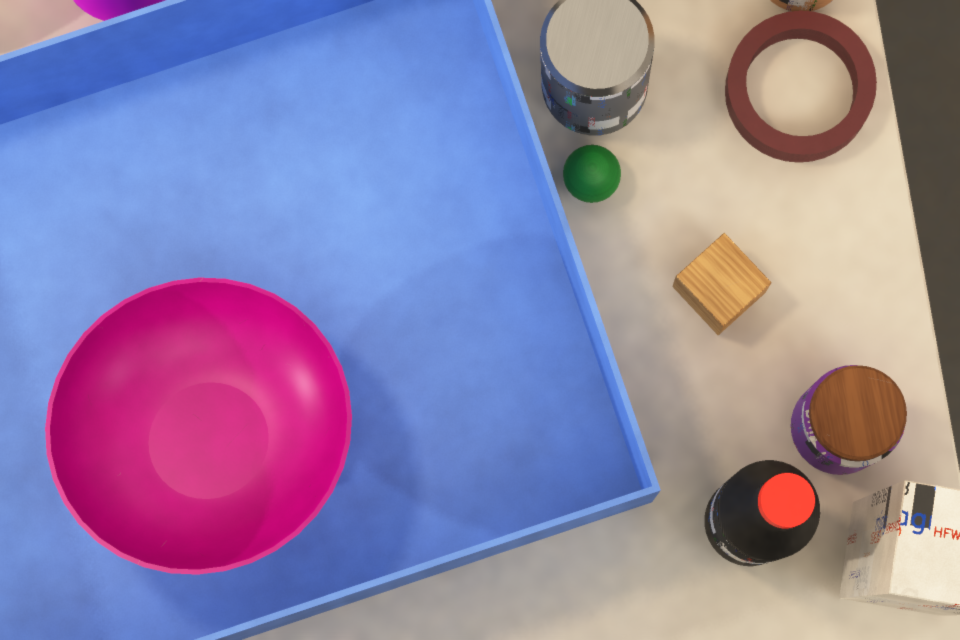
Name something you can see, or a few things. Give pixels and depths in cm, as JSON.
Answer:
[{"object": "bottle", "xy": [762, 514], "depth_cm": 110.1}, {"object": "jar", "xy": [848, 419], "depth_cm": 122.8}]

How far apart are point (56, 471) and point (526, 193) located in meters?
0.372

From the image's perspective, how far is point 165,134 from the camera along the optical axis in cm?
137.3

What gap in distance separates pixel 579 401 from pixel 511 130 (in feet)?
0.641

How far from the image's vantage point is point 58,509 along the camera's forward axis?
4.382 feet

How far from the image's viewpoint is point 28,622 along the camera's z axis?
1325 millimetres

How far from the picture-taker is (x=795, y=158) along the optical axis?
1.344 metres

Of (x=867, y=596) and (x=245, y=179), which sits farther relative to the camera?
(x=245, y=179)

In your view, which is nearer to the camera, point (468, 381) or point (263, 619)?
point (263, 619)

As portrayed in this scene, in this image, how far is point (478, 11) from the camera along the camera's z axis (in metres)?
1.357

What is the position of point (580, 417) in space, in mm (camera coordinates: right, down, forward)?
(68, 66, 1330)

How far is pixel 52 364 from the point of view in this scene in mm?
1351

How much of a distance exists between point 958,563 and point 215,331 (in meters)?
0.499

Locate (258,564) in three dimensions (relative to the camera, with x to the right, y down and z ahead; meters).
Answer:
(-0.150, 0.165, 1.324)

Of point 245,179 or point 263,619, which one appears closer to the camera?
point 263,619

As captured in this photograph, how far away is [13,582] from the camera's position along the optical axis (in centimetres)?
132.9

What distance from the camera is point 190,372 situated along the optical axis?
1.294m

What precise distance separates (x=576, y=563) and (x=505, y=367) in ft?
0.463
